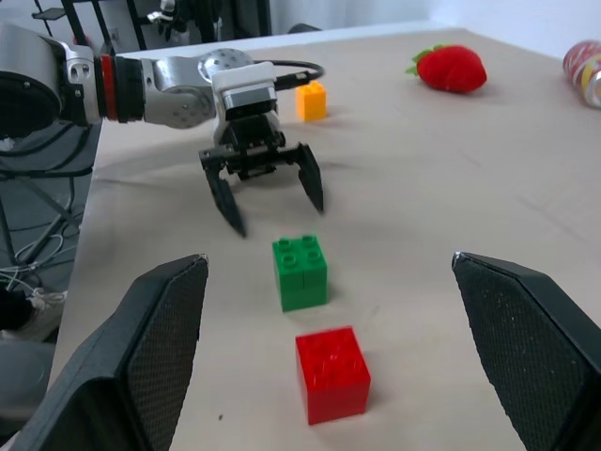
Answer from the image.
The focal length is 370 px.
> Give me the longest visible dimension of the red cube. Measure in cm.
~4.3cm
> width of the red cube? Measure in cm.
~2.9cm
